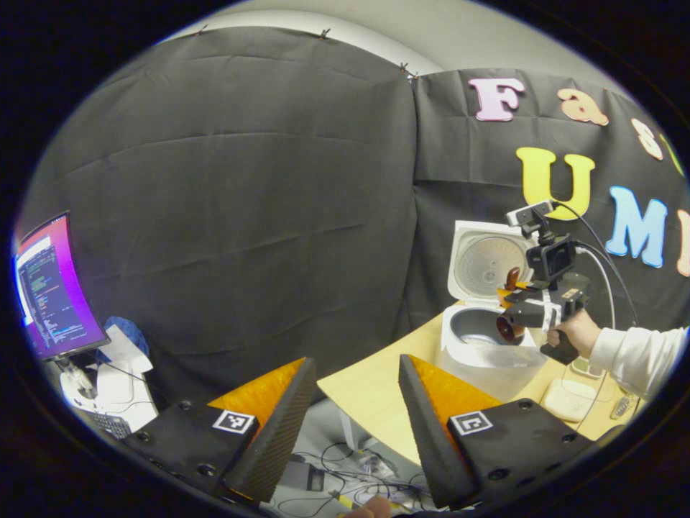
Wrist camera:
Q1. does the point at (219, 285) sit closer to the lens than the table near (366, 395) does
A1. no

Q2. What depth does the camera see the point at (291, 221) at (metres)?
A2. The point at (291, 221) lies at roughly 0.790m from the camera.

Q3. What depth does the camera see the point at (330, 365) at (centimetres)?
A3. The point at (330, 365) lies at roughly 108.6cm from the camera.

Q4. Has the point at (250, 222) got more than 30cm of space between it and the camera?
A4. yes

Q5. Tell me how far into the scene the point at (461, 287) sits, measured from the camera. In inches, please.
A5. The depth of the point at (461, 287) is 24.1in.

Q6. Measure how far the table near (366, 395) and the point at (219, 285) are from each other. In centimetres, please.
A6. The table near (366, 395) and the point at (219, 285) sit about 58.2cm from each other.

